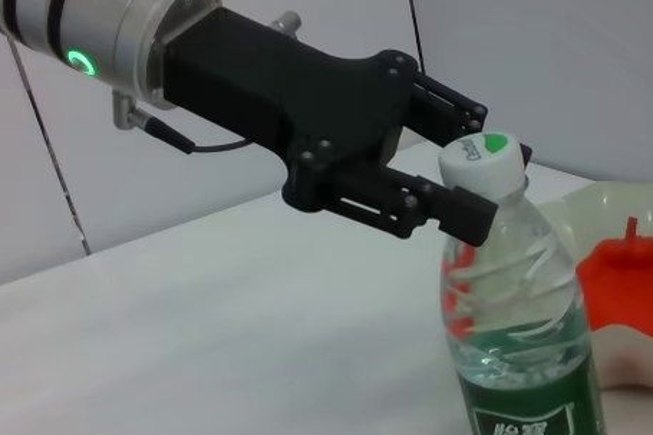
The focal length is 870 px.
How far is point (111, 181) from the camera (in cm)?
85.7
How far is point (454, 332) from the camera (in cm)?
38.4
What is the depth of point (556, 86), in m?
0.793
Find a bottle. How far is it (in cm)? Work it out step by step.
Pixel: (514, 313)
Edges: (448, 342), (585, 316)
Size in pixels = sqrt((585 - 448)^2 + (342 - 316)^2) = 139 px
True size ≈ 6.1 cm
Depth = focal length * true size / size in pixels = 870 * 6.1 / 139 = 38.2 cm
